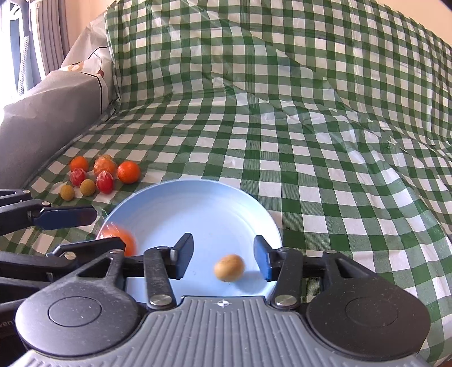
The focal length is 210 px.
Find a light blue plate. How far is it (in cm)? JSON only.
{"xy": [198, 203], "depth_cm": 27.2}
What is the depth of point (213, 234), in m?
0.240
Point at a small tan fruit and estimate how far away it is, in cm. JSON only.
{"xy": [229, 267], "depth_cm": 18.0}
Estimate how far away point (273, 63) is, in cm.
48.2
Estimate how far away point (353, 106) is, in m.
0.468
